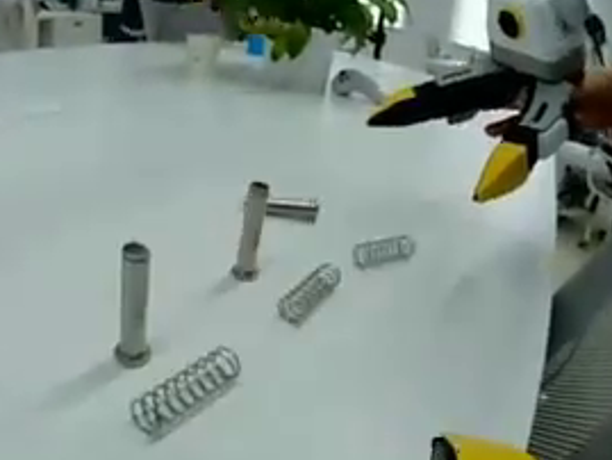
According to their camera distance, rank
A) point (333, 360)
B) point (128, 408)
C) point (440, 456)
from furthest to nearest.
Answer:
1. point (333, 360)
2. point (128, 408)
3. point (440, 456)

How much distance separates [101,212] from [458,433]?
27.5cm

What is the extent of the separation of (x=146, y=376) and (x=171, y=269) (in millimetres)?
91

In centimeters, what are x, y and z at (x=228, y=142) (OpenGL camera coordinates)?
(-8.6, 9.9, -53.4)

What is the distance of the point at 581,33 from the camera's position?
0.969 feet

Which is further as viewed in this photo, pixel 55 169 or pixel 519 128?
pixel 55 169

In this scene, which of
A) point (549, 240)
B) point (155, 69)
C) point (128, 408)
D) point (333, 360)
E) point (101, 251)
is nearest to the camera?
point (128, 408)

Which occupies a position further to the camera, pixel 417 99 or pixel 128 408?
pixel 417 99

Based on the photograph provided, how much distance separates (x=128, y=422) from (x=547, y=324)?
0.281 meters

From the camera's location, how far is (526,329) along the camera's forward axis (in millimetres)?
301

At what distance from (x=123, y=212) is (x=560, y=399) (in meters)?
0.340

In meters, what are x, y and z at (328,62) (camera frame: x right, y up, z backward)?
(0.054, 0.325, -0.909)

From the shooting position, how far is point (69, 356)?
0.197m

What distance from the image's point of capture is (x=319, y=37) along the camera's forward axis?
870 mm

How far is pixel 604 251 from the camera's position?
13.11 inches

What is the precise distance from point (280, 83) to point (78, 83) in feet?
1.290

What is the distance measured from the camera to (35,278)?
0.789 ft

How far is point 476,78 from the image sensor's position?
0.354 meters

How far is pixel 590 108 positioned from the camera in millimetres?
319

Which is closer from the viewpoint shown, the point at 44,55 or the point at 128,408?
the point at 128,408

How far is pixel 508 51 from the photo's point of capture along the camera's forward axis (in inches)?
12.51

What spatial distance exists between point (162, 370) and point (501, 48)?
31.2 cm

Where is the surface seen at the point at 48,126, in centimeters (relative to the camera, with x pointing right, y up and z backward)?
(-29.0, 12.0, -48.4)
